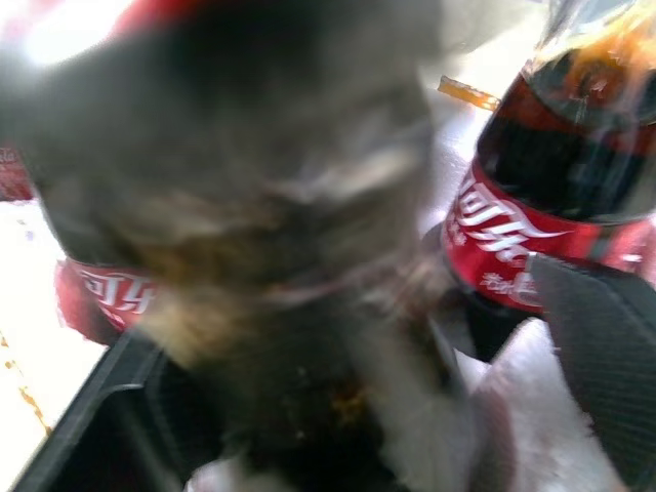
Which lies at the greater depth: the spot at pixel (567, 243) or the spot at pixel (645, 284)?
the spot at pixel (567, 243)
Work out how far the spot at pixel (232, 439) is from the camera's viewpoint. Use inches.
3 in
distance from camera to the spot at pixel (538, 361), in inches?
4 in
What is the distance between the camera and the spot at pixel (561, 276), in inches?
3 in
From where this photo was taken, how far away is the spot at pixel (526, 245), in inches?
5 in
Straight-line distance, the spot at pixel (538, 361) to the spot at pixel (628, 460), in inches?
1 in
Length of the straight line joining the spot at pixel (645, 284) and the spot at pixel (526, 245), in inches?
2 in
